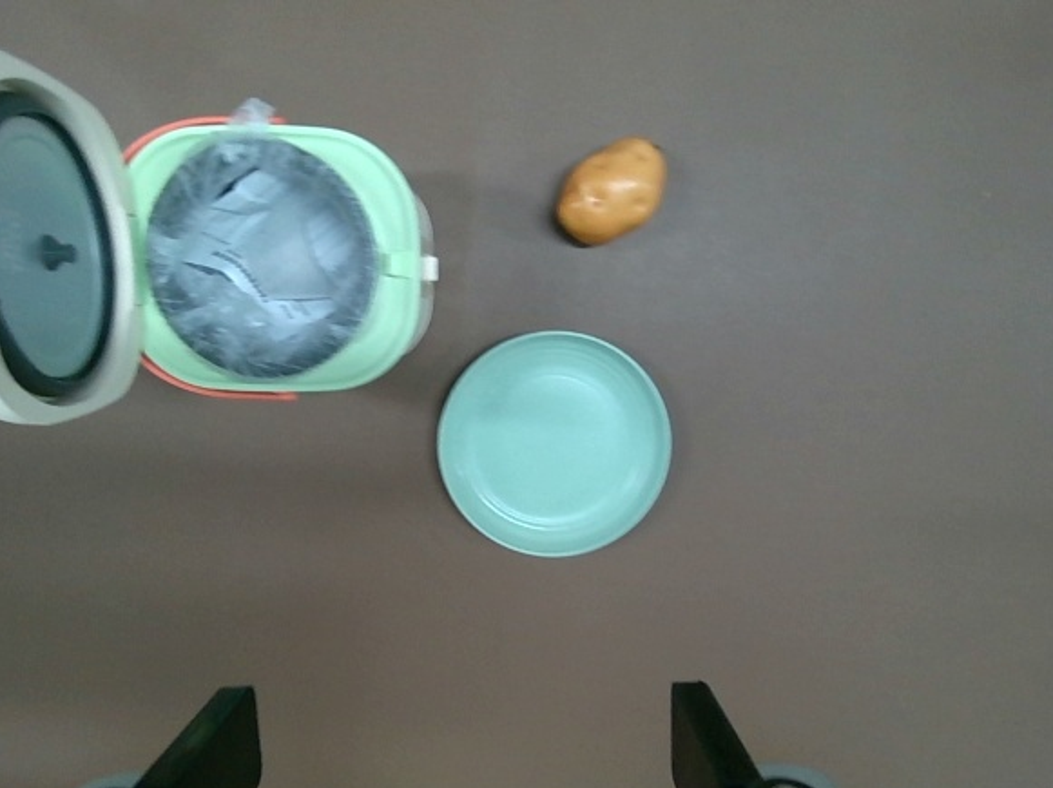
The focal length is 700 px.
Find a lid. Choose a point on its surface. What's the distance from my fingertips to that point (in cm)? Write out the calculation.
Where the fingertips would meet: pixel (471, 676), depth ≈ 15.5 cm
Lid: pixel (19, 232), depth ≈ 33.9 cm
Ahead = object depth - fingertip depth = 33.9 - 15.5 = 18.4 cm
Right of the fingertips ≈ -23.3 cm
Down from the fingertips ≈ -15.3 cm
Straight-line distance = √(ahead² + right² + down²) = √(18.4² + (-23.3)² + (-15.3)²) = 33.4 cm
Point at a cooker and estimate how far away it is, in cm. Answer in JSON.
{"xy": [274, 256], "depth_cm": 42.4}
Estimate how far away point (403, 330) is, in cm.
43.3
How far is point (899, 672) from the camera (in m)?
0.66
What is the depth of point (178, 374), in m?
0.43
